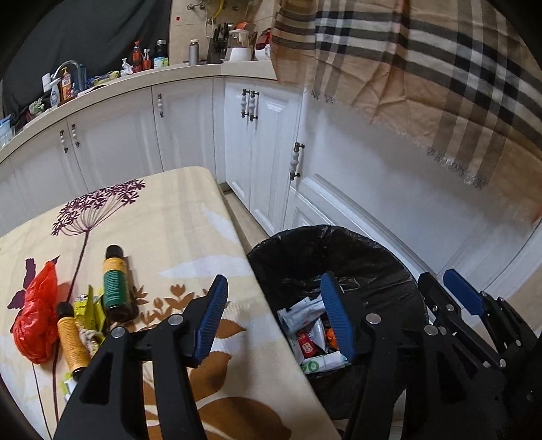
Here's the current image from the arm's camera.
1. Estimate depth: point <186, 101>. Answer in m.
About 0.777 m
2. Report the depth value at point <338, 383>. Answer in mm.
About 239 mm
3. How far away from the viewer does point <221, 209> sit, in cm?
About 22.1 cm
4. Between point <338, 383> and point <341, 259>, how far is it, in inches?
About 8.3 in
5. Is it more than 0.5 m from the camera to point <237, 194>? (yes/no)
Yes
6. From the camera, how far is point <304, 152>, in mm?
About 544 mm
